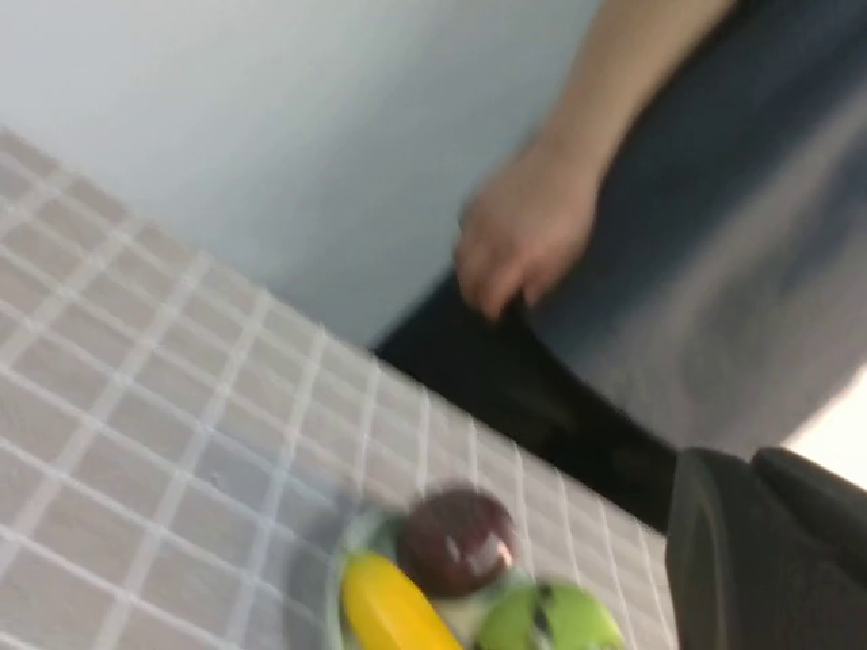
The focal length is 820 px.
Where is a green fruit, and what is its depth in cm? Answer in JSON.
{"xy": [546, 615], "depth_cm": 40.0}
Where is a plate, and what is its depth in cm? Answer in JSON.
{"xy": [371, 531], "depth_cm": 44.7}
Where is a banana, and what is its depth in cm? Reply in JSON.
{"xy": [389, 615], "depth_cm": 38.2}
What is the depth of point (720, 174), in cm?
59.7
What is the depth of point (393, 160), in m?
0.844
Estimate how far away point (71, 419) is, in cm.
38.4
